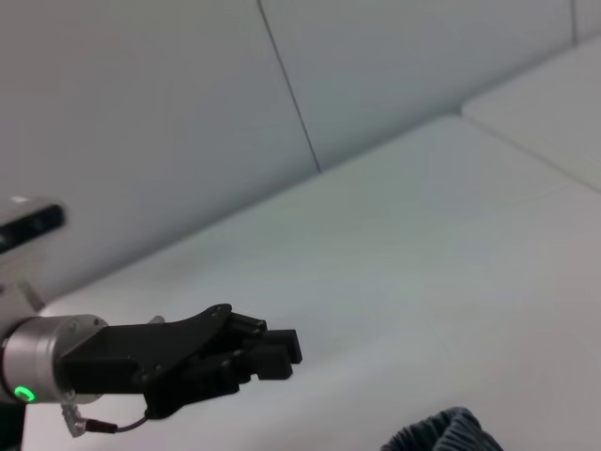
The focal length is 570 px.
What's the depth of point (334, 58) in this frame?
approximately 27.0 inches

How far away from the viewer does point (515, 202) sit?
approximately 21.6 inches

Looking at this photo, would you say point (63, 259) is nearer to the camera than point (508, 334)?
no

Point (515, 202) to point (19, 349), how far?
approximately 17.1 inches

